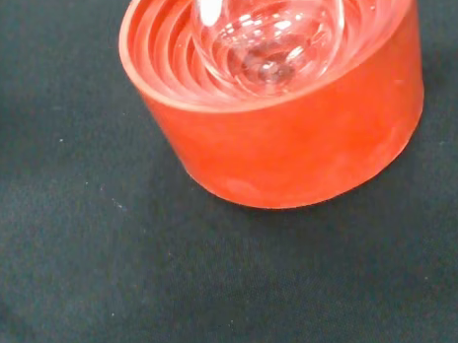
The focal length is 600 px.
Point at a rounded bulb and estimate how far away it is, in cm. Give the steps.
Pixel: (267, 15)
Edge pixels: (192, 8), (343, 8)
Apparent span = 343 - 192 = 151 px
True span ≈ 4.8 cm
Distance from the camera = focal length × true span / apparent span = 600 × 4.8 / 151 = 19.1 cm
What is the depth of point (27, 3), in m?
0.31
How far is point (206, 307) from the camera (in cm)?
18.9
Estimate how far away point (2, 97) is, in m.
0.28
